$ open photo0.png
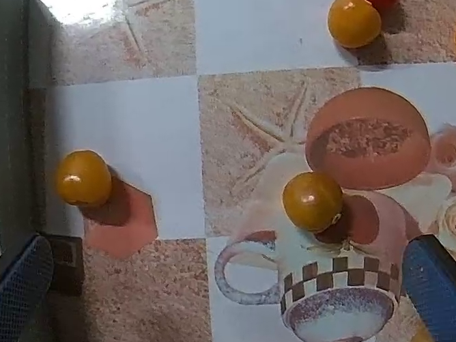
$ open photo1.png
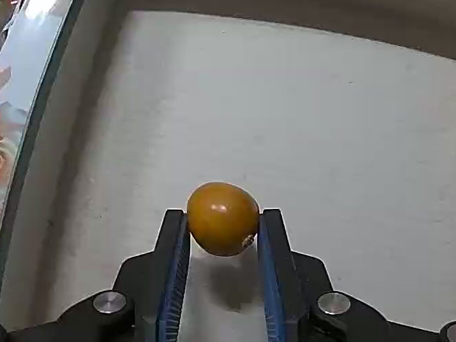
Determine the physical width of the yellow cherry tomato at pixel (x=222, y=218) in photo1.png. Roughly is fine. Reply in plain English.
Just about 20 millimetres.

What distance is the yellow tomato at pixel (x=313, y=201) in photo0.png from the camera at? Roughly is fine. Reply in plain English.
It's 140 millimetres away.

